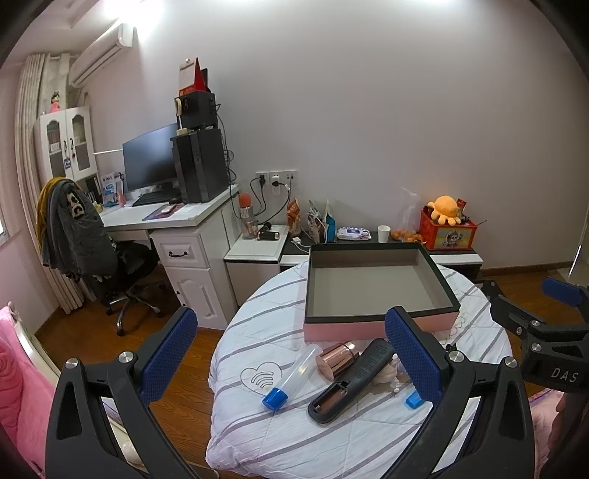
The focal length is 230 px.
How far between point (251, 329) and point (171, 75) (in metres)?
1.588

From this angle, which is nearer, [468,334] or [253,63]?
[468,334]

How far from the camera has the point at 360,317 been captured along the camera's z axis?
0.328 m

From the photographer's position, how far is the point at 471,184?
42.05 inches

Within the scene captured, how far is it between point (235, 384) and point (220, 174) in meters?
1.112

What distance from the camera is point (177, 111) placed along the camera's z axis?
89.1 centimetres

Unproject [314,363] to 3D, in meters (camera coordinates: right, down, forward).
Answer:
(0.040, 0.188, 0.316)

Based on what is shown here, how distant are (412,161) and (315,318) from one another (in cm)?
117.0

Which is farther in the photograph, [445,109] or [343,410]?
[445,109]

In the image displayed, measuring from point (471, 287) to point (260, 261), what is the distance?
0.924 meters

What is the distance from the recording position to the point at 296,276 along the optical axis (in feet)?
1.706

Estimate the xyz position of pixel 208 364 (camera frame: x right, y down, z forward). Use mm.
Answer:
(-429, 655, 1036)

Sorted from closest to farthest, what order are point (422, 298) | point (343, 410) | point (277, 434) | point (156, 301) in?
point (277, 434)
point (343, 410)
point (422, 298)
point (156, 301)

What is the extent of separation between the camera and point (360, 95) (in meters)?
1.000

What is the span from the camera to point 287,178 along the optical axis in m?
1.292

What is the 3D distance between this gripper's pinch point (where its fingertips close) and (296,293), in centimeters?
34.7

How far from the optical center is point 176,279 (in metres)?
1.089

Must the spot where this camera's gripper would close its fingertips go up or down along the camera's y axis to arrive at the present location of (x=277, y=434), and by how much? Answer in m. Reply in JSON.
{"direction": "down", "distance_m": 0.213}

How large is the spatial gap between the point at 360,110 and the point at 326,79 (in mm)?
257

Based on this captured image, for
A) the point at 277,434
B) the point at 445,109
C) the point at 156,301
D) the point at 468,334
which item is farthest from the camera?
the point at 156,301

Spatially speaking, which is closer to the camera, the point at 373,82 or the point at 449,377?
the point at 449,377

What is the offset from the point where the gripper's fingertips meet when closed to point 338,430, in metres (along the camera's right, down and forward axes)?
(0.064, 0.207, 0.082)

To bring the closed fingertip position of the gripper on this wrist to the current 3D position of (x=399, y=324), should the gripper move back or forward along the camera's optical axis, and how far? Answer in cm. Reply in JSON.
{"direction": "back", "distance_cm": 3.8}

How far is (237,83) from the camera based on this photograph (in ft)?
3.480

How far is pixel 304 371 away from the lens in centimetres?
30.5

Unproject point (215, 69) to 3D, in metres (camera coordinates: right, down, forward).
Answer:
(-0.444, -1.042, 1.025)

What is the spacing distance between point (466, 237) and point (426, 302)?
979 millimetres
